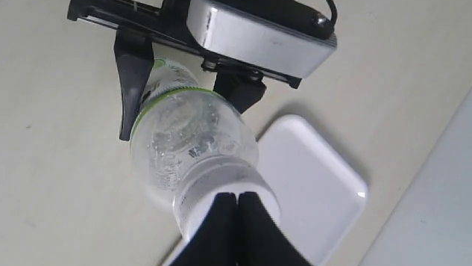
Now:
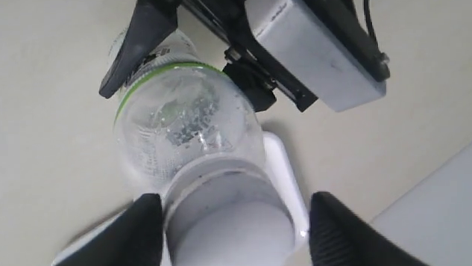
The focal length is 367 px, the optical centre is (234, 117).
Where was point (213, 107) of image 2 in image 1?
[195, 114]
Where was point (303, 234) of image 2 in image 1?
[362, 195]
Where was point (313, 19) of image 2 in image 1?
[239, 14]
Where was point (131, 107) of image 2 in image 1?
[135, 139]
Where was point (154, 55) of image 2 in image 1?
[149, 92]
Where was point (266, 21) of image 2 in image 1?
[204, 31]
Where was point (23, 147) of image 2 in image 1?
[85, 207]
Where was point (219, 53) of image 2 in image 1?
hidden
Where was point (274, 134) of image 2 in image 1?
[294, 116]
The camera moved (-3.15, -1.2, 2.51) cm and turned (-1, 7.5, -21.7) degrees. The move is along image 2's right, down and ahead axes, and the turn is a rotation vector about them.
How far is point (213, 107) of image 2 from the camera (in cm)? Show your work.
Match in image 1: (195, 114)
Lens distortion: small
With the camera's turn undone = (195, 114) rotated by (1, -7.5, 21.7) degrees = (152, 84)
Shift in x = 152 - 213 = -61 px
Pixels from centre = 152 - 234 = -82 px
Depth = (focal length * move right - pixels from centre * move ahead) / shift = (367 * (-3.15) - (-82) * 2.51) / (-61) = (-1156.05 - (-205.82)) / (-61) = -950.23 / (-61) = 15.6 cm
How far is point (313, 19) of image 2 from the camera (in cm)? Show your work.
Match in image 1: (239, 14)
Lens distortion: small
With the camera's turn undone = (239, 14) rotated by (1, -7.5, 21.7) degrees = (231, 7)
Shift in x = 231 - 313 = -82 px
Pixels from centre = 231 - 234 = -3 px
Depth = (focal length * move right - pixels from centre * move ahead) / shift = (367 * (-3.15) - (-3) * 2.51) / (-82) = (-1156.05 - (-7.53)) / (-82) = -1148.52 / (-82) = 14.0 cm
